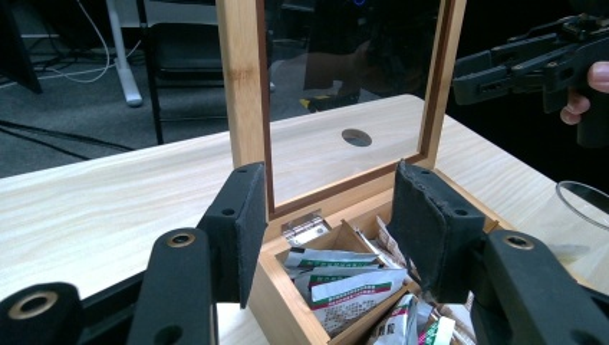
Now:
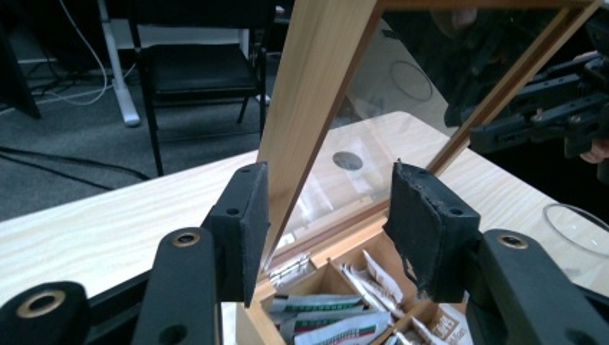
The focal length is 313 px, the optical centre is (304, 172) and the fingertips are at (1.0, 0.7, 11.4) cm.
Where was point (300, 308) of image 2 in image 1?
[316, 263]
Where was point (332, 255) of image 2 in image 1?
[345, 217]
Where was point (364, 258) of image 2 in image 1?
[377, 223]
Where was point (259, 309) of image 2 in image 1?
[274, 262]
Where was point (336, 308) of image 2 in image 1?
[351, 265]
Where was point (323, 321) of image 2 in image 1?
[338, 277]
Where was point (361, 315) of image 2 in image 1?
[377, 271]
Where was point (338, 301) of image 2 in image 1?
[353, 259]
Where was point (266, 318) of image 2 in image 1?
[281, 271]
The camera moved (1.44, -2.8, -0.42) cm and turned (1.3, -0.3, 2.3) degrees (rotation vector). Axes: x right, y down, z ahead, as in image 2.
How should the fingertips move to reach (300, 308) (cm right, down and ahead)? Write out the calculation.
Same point in image 1: (316, 263)
Lens distortion: small
With the camera's turn undone = (316, 263) rotated by (-1.3, 0.3, -2.3) degrees = (322, 270)
Parallax in y = 270 - 308 = -38 px
Pixels from centre = 270 - 172 = 98 px
Depth = (focal length * move down - pixels from centre * move ahead) / parallax = (313 * (-2.8) - 98 * (-0.42)) / (-38) = (-876.4 - (-41.16)) / (-38) = -835.24 / (-38) = 22.0 cm
Right of the camera = (x - centre x) * depth / focal length = (300 - 304) * 22.0 / 313 = -0.3 cm
Down from the camera = (y - centre y) * depth / focal length = (308 - 172) * 22.0 / 313 = 9.6 cm
Offset = (right, down, depth) - fingertips = (-0.3, 9.6, 22.0) - (1.0, 0.7, 11.4) = (-1.3, 8.9, 10.6) cm
Between the fingers? no
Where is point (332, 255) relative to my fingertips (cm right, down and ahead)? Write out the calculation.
Same point in image 1: (345, 217)
Lens distortion: small
With the camera's turn undone = (345, 217) rotated by (-1.3, 0.3, -2.3) degrees = (349, 223)
Parallax in y = 223 - 255 = -32 px
Pixels from centre = 223 - 172 = 51 px
Depth = (focal length * move down - pixels from centre * move ahead) / parallax = (313 * (-2.8) - 51 * (-0.42)) / (-32) = (-876.4 - (-21.42)) / (-32) = -854.98 / (-32) = 26.7 cm
Right of the camera = (x - centre x) * depth / focal length = (332 - 304) * 26.7 / 313 = 2.4 cm
Down from the camera = (y - centre y) * depth / focal length = (255 - 172) * 26.7 / 313 = 7.1 cm
Offset = (right, down, depth) - fingertips = (2.4, 7.1, 26.7) - (1.0, 0.7, 11.4) = (1.4, 6.4, 15.3) cm
Between the fingers? no
